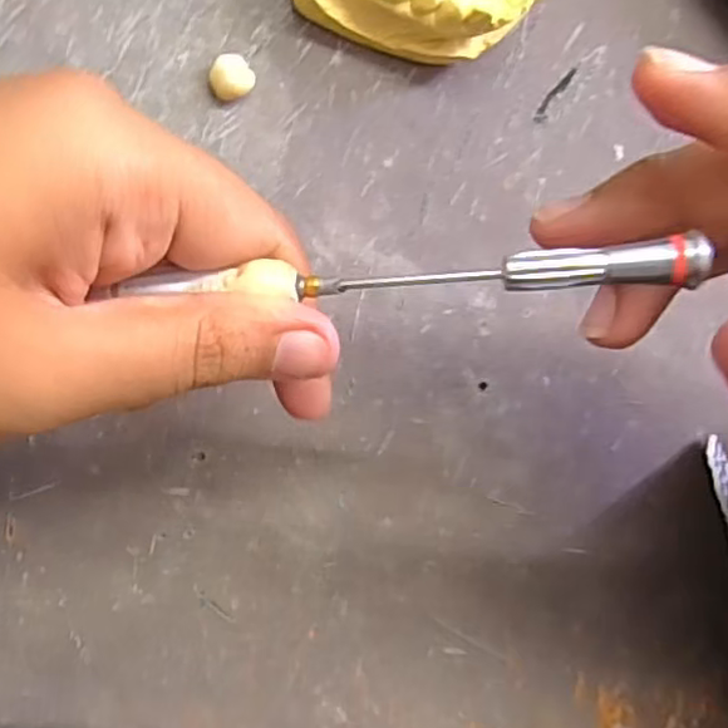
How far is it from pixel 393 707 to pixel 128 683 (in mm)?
79

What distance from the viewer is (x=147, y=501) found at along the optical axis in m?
0.19

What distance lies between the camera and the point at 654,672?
25.1cm

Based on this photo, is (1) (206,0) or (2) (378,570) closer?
(1) (206,0)

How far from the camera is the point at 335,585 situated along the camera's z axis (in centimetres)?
21.4

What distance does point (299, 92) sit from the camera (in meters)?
0.21

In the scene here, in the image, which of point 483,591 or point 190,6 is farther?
point 483,591

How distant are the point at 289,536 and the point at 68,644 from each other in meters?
0.07

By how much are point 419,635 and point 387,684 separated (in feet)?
0.06

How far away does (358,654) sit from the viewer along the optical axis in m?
0.22

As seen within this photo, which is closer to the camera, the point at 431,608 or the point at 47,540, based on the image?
the point at 47,540

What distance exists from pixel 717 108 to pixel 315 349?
7.2cm

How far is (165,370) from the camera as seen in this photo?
0.402ft

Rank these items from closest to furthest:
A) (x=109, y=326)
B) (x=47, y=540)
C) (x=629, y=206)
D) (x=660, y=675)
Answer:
1. (x=109, y=326)
2. (x=629, y=206)
3. (x=47, y=540)
4. (x=660, y=675)

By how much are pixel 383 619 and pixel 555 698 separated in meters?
0.06

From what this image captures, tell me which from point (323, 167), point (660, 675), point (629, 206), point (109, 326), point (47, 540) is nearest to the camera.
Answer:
point (109, 326)

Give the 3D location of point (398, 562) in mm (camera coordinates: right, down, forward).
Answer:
(9, 59, 220)

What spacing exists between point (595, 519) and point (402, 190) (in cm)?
11.4

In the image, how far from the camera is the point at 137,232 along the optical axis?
0.12 meters

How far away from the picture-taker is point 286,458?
20.8 centimetres

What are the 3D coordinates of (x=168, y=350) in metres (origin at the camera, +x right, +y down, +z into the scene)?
(-0.034, -0.002, 0.122)

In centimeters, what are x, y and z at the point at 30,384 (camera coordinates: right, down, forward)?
(-5.2, 0.3, 10.8)

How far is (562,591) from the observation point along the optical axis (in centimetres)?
23.9
